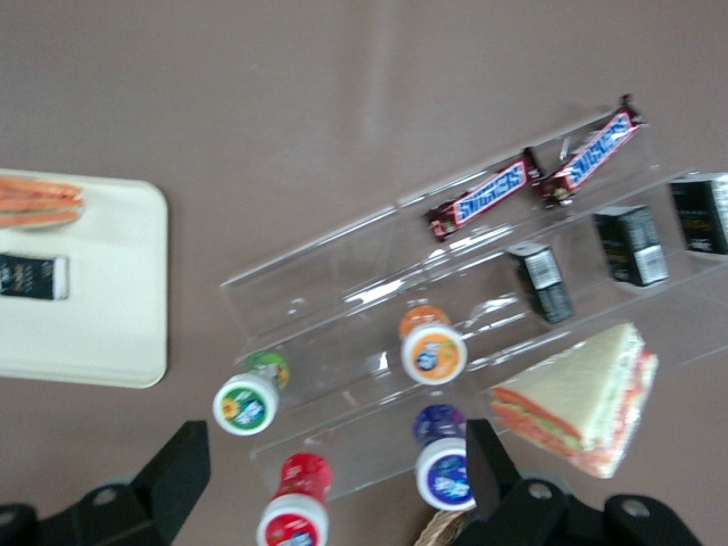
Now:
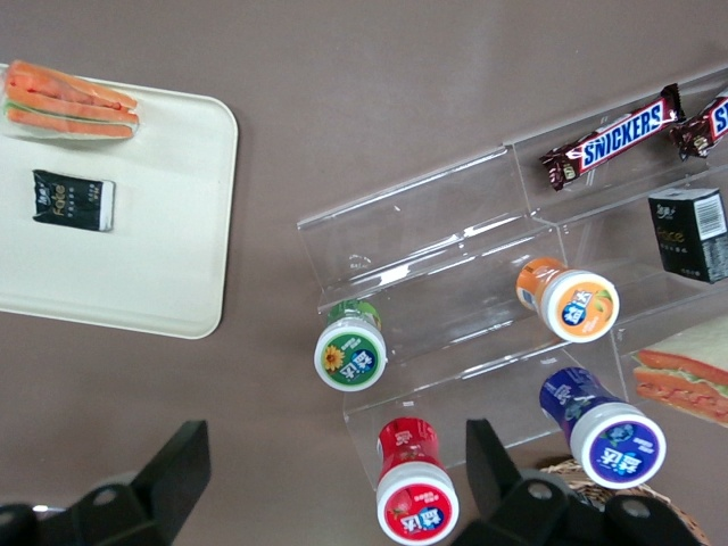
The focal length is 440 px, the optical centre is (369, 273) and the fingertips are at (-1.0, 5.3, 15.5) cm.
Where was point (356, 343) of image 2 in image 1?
[247, 395]
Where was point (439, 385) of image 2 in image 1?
[330, 423]
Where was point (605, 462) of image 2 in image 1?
[438, 489]
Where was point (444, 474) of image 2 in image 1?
[314, 504]
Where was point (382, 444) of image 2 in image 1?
[281, 477]
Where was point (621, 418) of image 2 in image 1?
[448, 452]
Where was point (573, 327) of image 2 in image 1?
[428, 372]
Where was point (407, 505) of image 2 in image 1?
[282, 531]
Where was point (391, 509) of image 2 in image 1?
[269, 535]
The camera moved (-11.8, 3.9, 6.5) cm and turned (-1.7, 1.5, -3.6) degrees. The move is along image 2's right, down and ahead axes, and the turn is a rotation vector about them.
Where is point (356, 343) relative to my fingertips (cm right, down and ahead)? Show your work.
Match in image 1: (247, 395)
Lens distortion: small
Corrected for the turn = (247, 395) rotated by (1.7, -1.5, 3.6) degrees = (228, 374)
Disparity in x = 228 - 356 = -128 px
Pixels from centre = 228 - 369 = -141 px
Depth = (focal length · move right - pixels from centre · move ahead) / disparity = (440 · (-11.8) - (-141) · 6.5) / (-128) = (-5192 - (-916.5)) / (-128) = -4275.5 / (-128) = 33.4 cm
Right of the camera = (x - centre x) · depth / focal length = (356 - 369) · 33.4 / 440 = -1.0 cm
Down from the camera = (y - centre y) · depth / focal length = (343 - 273) · 33.4 / 440 = 5.3 cm
From the fingertips = (right, down, depth) - fingertips = (-1.0, 5.3, 33.4) - (-1.0, 5.3, 15.5) = (0.0, 0.0, 17.9) cm
If I closed now, would that point be between the fingertips? no
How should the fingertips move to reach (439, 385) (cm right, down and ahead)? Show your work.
Match in image 1: (330, 423)
Lens distortion: small
Corrected for the turn = (330, 423) rotated by (1.7, -1.5, 3.6) degrees = (310, 406)
Disparity in x = 310 - 439 = -129 px
Pixels from centre = 310 - 369 = -59 px
Depth = (focal length · move right - pixels from centre · move ahead) / disparity = (440 · (-11.8) - (-59) · 6.5) / (-129) = (-5192 - (-383.5)) / (-129) = -4808.5 / (-129) = 37.3 cm
Right of the camera = (x - centre x) · depth / focal length = (439 - 369) · 37.3 / 440 = 5.9 cm
Down from the camera = (y - centre y) · depth / focal length = (385 - 273) · 37.3 / 440 = 9.5 cm
From the fingertips = (right, down, depth) - fingertips = (5.9, 9.5, 37.3) - (-1.0, 5.3, 15.5) = (6.9, 4.2, 21.8) cm
If I closed now, would that point be between the fingertips? no
